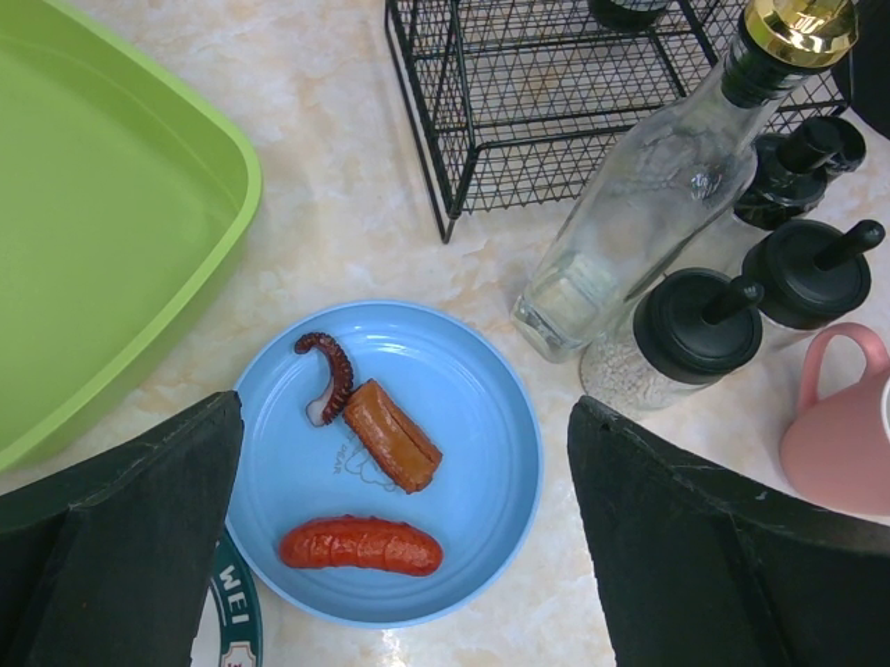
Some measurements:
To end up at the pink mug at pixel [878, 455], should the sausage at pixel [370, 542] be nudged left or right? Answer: right
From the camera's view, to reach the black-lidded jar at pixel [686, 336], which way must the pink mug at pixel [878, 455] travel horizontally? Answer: left
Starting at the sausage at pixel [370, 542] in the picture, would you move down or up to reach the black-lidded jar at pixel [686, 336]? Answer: up
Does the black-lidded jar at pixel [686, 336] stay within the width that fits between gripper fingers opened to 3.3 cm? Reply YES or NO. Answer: NO
